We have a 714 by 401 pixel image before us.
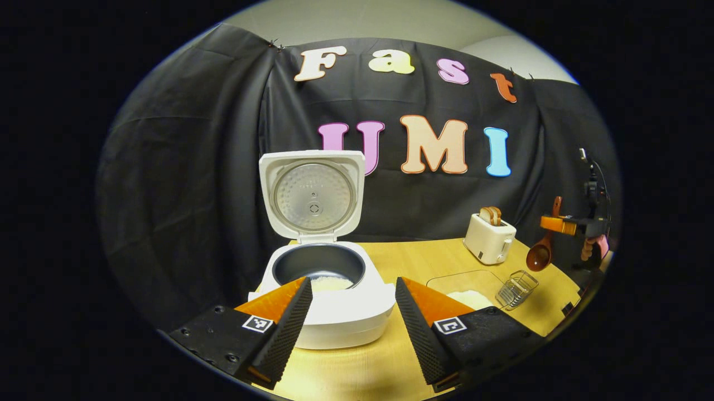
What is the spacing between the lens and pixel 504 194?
67.1 cm

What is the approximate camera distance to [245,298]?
2.033 feet

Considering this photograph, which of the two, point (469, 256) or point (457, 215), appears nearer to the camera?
point (469, 256)

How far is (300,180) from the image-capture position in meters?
0.368

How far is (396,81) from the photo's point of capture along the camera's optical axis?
0.635 m

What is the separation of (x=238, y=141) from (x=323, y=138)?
1.273 ft

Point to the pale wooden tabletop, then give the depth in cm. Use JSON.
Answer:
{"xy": [413, 256], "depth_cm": 63.0}

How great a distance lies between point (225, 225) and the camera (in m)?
0.572

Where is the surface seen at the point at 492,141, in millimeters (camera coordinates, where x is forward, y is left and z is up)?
(640, -661, 348)

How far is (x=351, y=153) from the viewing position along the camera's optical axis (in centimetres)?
36.4

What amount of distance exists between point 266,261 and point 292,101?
3.015 ft

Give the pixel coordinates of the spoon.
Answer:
(541, 253)

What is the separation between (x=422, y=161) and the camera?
730 mm

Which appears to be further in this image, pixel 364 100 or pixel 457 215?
pixel 457 215

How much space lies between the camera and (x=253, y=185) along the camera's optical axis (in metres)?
0.694

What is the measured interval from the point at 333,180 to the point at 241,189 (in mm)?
514

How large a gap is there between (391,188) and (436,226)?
1.034 feet

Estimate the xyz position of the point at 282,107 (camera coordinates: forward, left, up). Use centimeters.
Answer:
(69.5, 36.7, 53.8)

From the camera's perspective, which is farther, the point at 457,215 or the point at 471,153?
the point at 457,215
